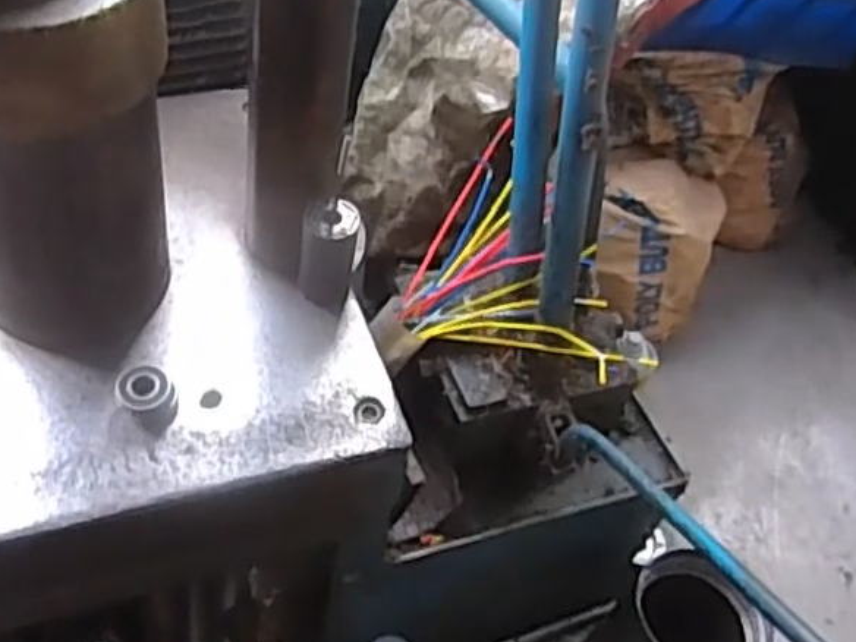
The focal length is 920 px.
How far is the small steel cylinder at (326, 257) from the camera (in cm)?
63.8
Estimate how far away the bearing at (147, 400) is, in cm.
58.5
